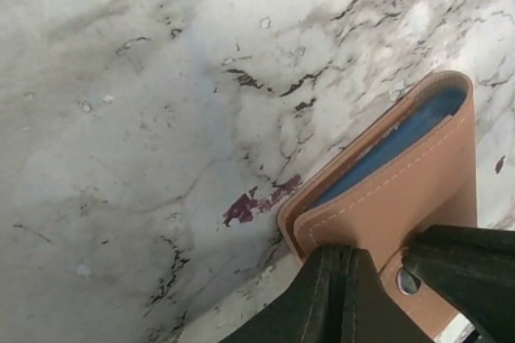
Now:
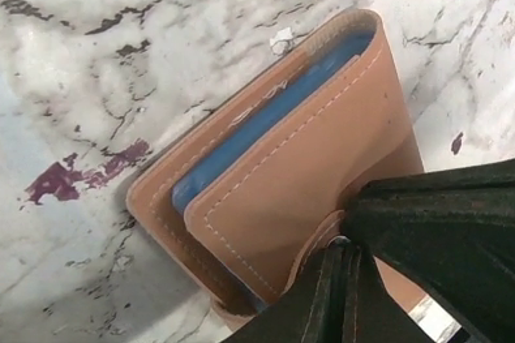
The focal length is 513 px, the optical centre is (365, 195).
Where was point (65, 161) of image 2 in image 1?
[250, 192]
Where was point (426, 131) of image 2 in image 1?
[480, 156]
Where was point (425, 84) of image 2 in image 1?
[485, 117]
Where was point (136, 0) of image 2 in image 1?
[313, 68]
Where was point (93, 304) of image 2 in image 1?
[244, 304]
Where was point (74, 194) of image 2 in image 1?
[250, 218]
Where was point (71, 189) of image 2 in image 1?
[248, 214]
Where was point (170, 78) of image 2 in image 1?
[323, 125]
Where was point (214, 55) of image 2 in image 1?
[353, 105]
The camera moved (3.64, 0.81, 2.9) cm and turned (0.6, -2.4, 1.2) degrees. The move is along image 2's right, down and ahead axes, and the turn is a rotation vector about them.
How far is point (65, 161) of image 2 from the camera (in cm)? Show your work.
In image 1: (250, 192)
Lens distortion: small
Without the rotation = (250, 192) rotated by (-0.6, 2.4, -1.2) degrees = (272, 200)
Parallax in x = 272 - 65 = 207 px
Pixels from centre = 272 - 365 = -93 px
Depth = (focal length * move right - pixels from centre * move ahead) / parallax = (513 * 3.64 - (-93) * 2.9) / 207 = (1867.32 - (-269.7)) / 207 = 2137.02 / 207 = 10.3 cm
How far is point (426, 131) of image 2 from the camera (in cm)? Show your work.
In image 1: (480, 156)
Lens distortion: small
Without the rotation = (480, 156) rotated by (-0.6, 2.4, -1.2) degrees = (502, 158)
Parallax in x = 502 - 426 = 76 px
Pixels from centre = 502 - 365 = 137 px
Depth = (focal length * move right - pixels from centre * move ahead) / parallax = (513 * 3.64 - 137 * 2.9) / 76 = (1867.32 - 397.3) / 76 = 1470.02 / 76 = 19.3 cm
